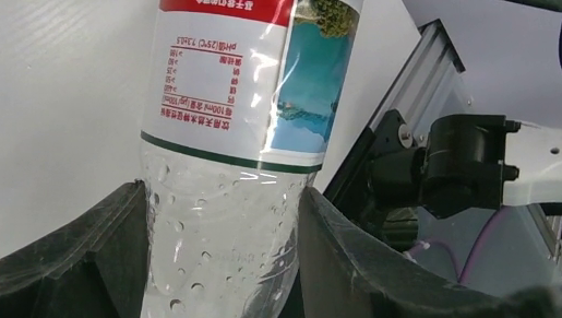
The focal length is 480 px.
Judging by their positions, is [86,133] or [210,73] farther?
[86,133]

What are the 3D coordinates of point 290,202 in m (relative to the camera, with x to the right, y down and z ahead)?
(0.002, 0.013, 0.139)

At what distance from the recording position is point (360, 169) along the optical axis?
536 millimetres

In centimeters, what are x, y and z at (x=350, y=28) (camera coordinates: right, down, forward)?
(2.0, -3.8, 13.9)

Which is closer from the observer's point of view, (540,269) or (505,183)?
(505,183)

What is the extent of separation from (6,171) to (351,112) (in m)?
0.370

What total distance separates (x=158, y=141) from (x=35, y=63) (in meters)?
0.227

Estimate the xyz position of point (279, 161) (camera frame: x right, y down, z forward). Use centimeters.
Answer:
(-0.1, 0.1, 13.2)

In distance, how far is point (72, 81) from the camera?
323 mm

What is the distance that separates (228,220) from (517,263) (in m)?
0.793

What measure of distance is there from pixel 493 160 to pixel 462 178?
0.031 metres

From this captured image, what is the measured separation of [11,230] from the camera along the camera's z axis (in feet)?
0.929

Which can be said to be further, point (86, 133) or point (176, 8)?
point (86, 133)

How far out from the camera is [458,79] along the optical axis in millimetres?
752

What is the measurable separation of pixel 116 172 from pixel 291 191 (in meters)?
0.235

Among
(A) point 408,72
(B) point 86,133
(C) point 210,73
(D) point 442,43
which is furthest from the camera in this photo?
(D) point 442,43

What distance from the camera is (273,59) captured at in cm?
12.5

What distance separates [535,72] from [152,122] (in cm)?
73.4

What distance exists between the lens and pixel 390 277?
0.262 feet

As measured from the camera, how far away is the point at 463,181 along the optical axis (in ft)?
1.445

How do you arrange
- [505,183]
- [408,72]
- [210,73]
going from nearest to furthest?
[210,73]
[505,183]
[408,72]

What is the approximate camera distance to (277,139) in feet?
0.425

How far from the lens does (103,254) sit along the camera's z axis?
0.092 metres
